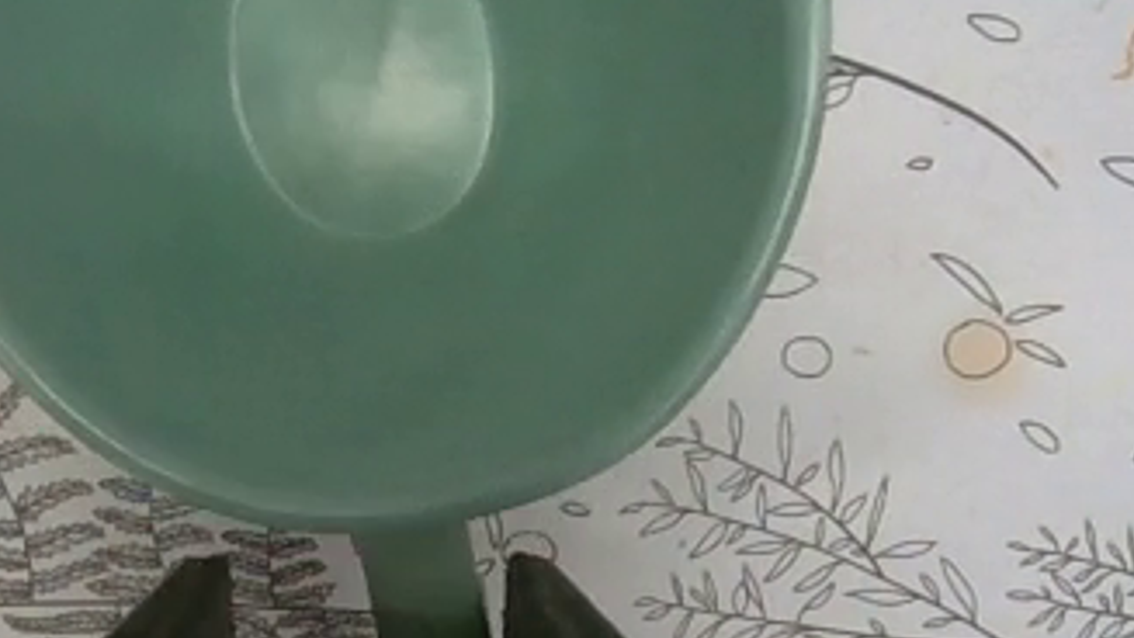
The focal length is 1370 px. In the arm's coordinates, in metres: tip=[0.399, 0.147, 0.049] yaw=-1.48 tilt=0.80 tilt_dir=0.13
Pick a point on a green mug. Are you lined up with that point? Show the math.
Green mug: pixel (345, 19)
Where the gripper would land if lowered vertically: (381, 535)
Gap right in the picture ≈ -0.004 m
Gap up in the picture ≈ 0.068 m
Picture right, in the arm's axes = (cos(yaw), sin(yaw)) = (cos(-1.48), sin(-1.48)) = (0.091, -0.996)
Picture up, in the arm's axes = (-sin(yaw), cos(yaw)) = (0.996, 0.091)
Move = gap right * picture right + gap up * picture up = -0.004 * (0.091, -0.996) + 0.068 * (0.996, 0.091) = (0.067, 0.010) m
Target = tip + move = (0.399, 0.147) + (0.067, 0.010) = (0.466, 0.157) m
Length of the move = sqrt(0.067^2 + 0.010^2) = 0.068 m
Lined up (within 0.02 m)? 0.068 >= 0.02, so no
